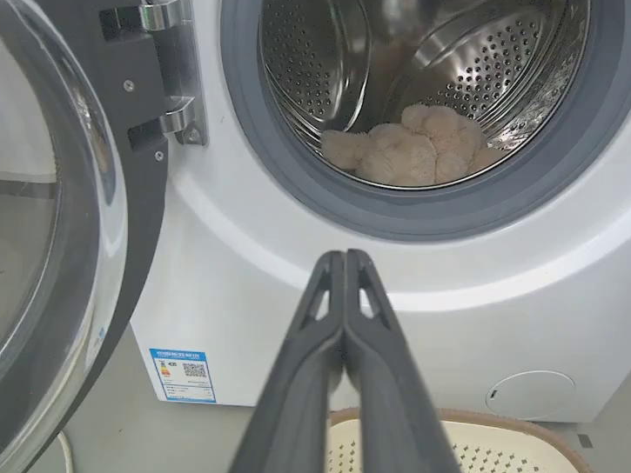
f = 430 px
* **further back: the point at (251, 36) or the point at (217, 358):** The point at (217, 358).
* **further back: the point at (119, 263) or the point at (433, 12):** The point at (433, 12).
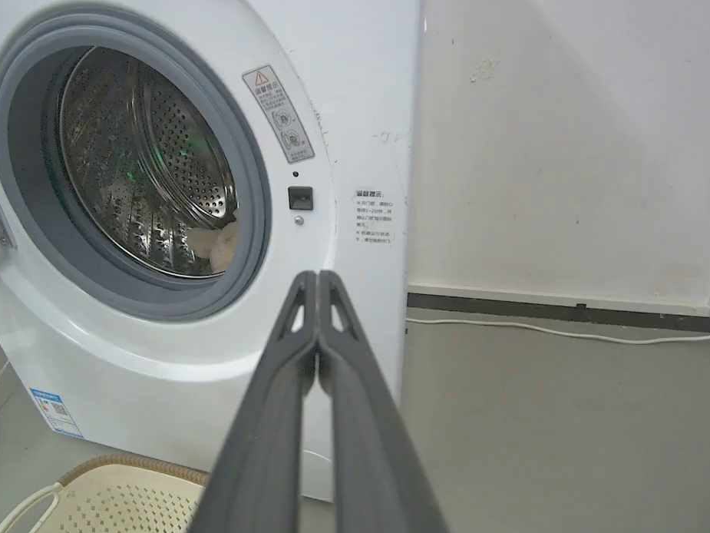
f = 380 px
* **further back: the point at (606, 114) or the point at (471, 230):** The point at (471, 230).
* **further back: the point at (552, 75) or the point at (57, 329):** The point at (552, 75).
